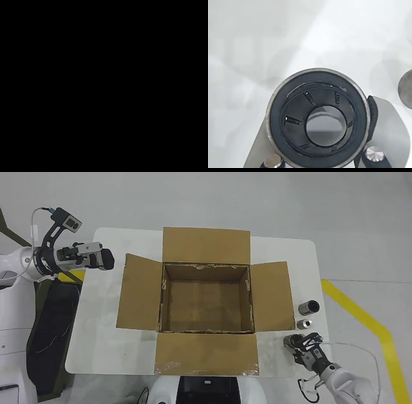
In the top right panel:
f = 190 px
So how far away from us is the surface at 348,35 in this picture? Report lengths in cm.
~17.3 cm
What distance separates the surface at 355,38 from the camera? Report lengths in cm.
~17.2 cm
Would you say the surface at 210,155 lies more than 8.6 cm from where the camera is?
yes
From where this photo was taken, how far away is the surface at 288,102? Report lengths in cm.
~9.7 cm
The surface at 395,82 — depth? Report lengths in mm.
~162 mm
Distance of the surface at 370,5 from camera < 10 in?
yes
